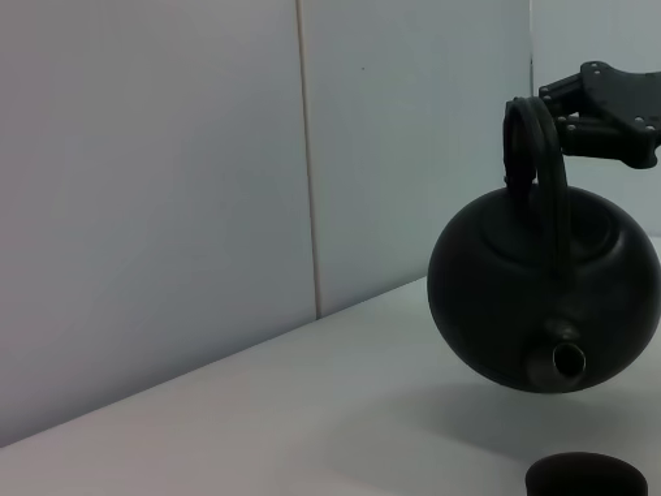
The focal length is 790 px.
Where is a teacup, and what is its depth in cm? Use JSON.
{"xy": [586, 486], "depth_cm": 35.8}
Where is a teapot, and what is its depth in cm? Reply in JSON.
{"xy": [547, 290], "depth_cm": 38.2}
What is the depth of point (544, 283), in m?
0.38
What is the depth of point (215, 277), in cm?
59.3
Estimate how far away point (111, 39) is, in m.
0.51
